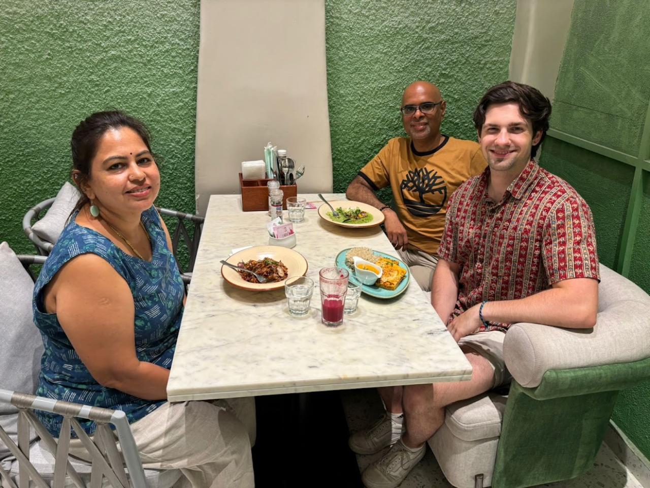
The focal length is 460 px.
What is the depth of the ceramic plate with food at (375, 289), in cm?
153.4
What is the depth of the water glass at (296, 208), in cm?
203.7
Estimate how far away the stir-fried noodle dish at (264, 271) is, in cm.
148.8
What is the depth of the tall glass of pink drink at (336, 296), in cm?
126.0
